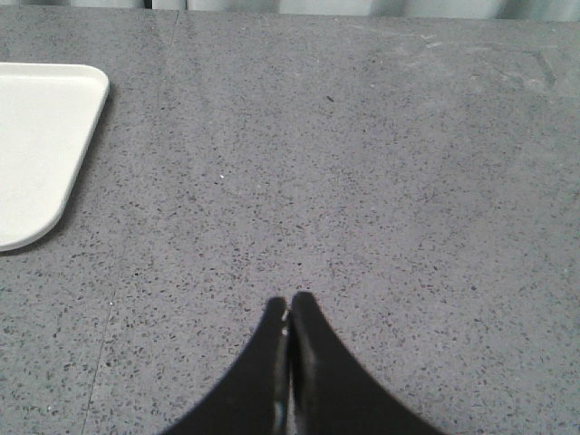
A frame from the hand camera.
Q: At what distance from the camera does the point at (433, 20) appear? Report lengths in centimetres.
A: approx. 58.4 centimetres
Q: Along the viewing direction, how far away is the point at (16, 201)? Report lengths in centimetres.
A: approx. 32.5 centimetres
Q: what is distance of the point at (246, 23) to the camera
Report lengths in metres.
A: approx. 0.548 metres
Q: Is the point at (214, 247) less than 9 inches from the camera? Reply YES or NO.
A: NO
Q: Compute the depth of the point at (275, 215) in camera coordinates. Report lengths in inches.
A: approx. 13.2 inches
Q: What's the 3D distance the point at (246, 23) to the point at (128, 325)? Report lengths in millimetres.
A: approx. 410 millimetres
